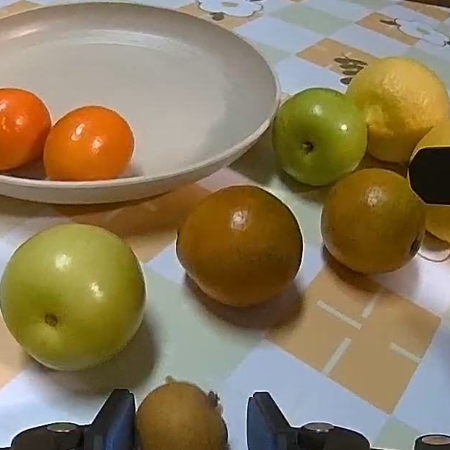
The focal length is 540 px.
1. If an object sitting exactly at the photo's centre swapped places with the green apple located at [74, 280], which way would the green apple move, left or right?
Right.
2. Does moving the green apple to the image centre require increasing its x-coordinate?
Yes.
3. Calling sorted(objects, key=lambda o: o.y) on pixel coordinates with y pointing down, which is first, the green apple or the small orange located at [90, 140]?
The small orange.
